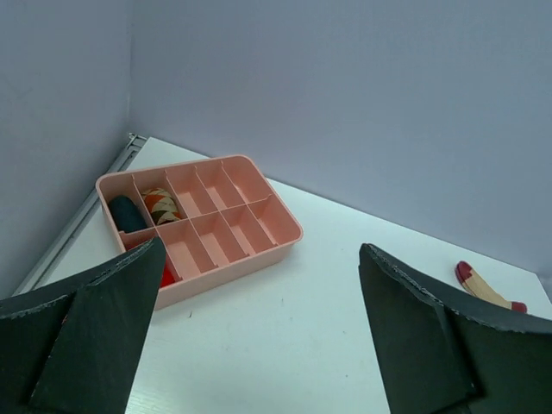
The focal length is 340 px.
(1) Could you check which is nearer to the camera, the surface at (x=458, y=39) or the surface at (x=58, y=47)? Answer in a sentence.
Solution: It's the surface at (x=58, y=47).
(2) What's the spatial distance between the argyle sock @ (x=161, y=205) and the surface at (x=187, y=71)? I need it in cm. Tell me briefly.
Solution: Just about 27.7 cm.
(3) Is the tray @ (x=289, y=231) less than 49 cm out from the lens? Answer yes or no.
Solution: No.
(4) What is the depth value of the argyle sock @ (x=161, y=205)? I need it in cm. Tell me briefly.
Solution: Depth: 58.2 cm.
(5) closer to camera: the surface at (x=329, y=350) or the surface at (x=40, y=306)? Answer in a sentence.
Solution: It's the surface at (x=40, y=306).
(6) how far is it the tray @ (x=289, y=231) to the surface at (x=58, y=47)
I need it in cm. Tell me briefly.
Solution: Straight line: 45.2 cm.
